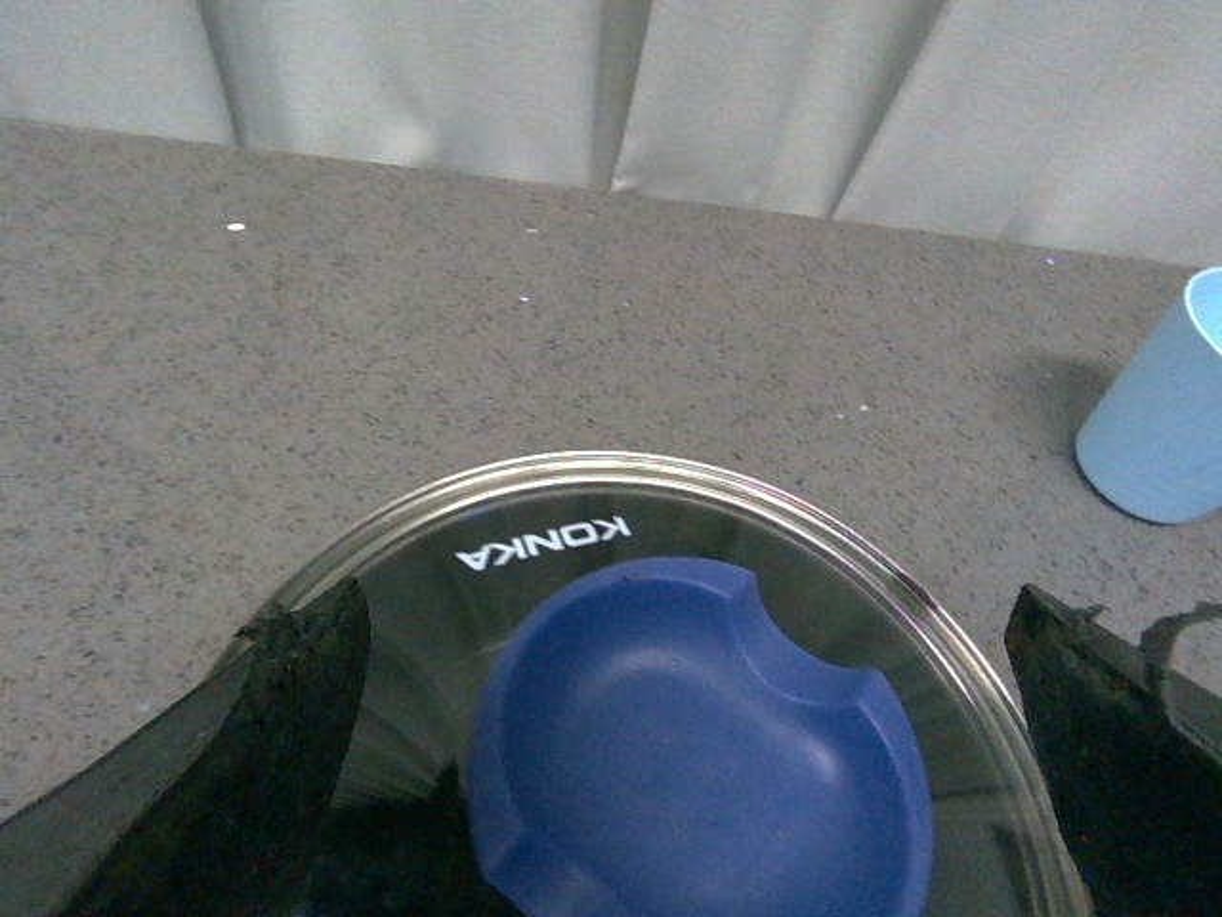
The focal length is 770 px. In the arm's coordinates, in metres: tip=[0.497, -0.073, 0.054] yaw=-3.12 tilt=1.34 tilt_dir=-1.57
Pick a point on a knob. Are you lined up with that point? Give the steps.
Knob: pixel (697, 755)
Going straight down, the gripper lands at: (682, 624)
Gap right in the picture ≈ 0.003 m
Gap up in the picture ≈ -0.015 m
Picture right, in the arm's axes = (cos(yaw), sin(yaw)) = (cos(-3.12), sin(-3.12)) = (-1.000, -0.022)
Picture up, in the arm's axes = (-sin(yaw), cos(yaw)) = (0.022, -1.000)
Move = gap right × picture right + gap up × picture up = 0.003 × (-1.000, -0.022) + (-0.015) × (0.022, -1.000) = (-0.003, 0.015) m
Target = tip + move = (0.497, -0.073) + (-0.003, 0.015) = (0.494, -0.058) m
Length of the move = √((-0.003)² + 0.015²) = 0.015 m
Lined up (within 0.02 m)? 0.015 < 0.02, so yes
